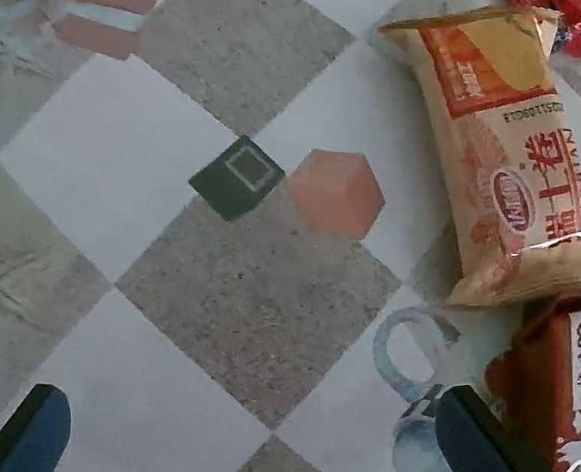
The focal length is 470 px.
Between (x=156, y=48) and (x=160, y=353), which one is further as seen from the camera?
(x=156, y=48)

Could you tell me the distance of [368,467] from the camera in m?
0.131

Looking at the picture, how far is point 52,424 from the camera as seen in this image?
0.302ft

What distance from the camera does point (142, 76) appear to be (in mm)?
150

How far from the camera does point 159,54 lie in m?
0.152

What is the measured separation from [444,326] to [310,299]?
0.045 metres

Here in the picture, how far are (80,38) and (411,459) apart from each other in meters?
0.188

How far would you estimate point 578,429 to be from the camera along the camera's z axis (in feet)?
0.376

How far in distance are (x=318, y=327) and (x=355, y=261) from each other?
2.3 centimetres

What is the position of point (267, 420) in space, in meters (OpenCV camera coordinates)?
(-0.006, 0.055, 0.131)

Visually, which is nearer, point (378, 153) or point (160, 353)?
point (160, 353)

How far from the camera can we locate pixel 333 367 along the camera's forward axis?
5.37 inches

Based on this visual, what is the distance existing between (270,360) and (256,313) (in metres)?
0.015

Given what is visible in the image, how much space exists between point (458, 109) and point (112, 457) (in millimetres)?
149

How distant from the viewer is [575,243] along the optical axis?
0.120m

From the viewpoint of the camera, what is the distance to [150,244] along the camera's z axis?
13.8 cm

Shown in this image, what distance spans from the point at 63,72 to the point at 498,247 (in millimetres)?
156

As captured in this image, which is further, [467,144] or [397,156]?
[397,156]

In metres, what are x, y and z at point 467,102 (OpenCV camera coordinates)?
(0.053, -0.040, 0.128)

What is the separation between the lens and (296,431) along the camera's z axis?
0.131 metres

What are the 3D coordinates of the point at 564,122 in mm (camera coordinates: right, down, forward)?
(81, -34, 117)
